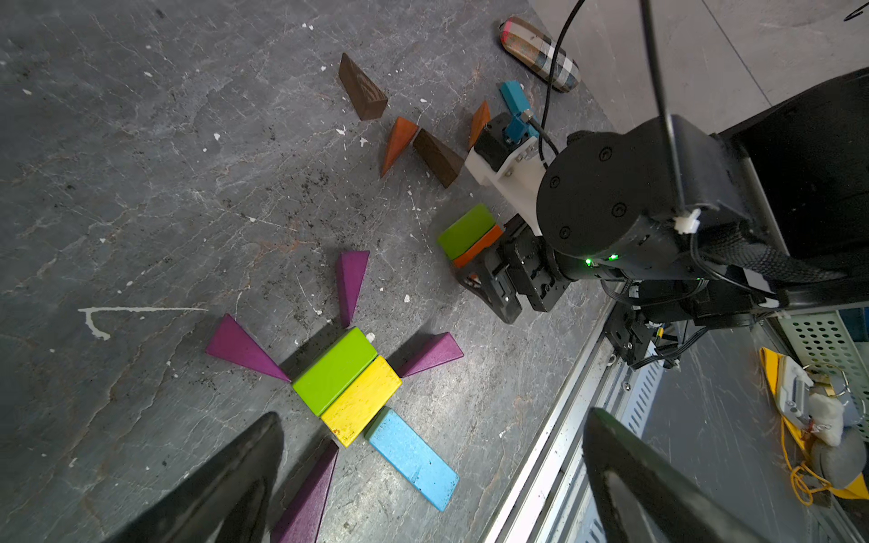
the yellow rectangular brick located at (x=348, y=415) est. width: 2.9 cm.
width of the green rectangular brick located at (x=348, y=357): 3.0 cm.
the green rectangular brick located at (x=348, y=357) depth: 23.6 cm.
